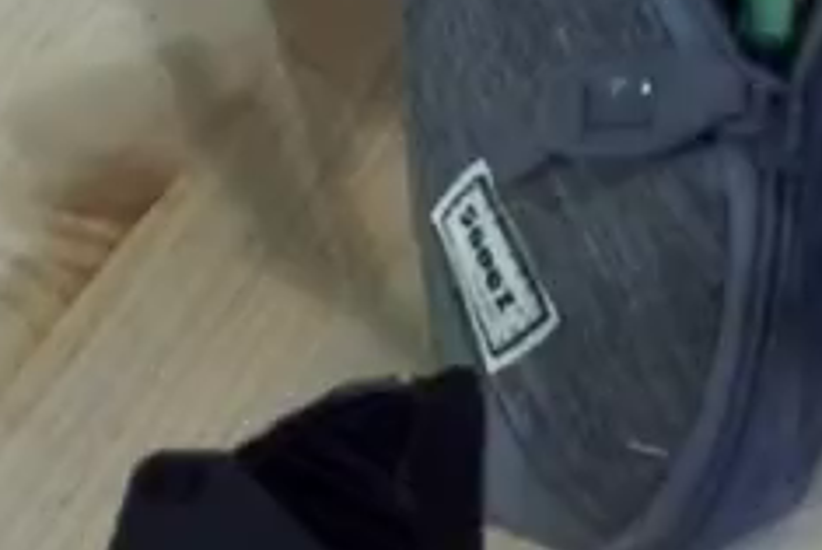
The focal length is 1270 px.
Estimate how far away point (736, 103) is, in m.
0.20
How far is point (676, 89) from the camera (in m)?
0.21
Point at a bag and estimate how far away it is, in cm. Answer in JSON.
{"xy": [652, 166], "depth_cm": 21.2}
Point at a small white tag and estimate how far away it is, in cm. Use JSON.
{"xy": [512, 310], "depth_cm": 24.0}
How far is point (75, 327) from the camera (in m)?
0.28
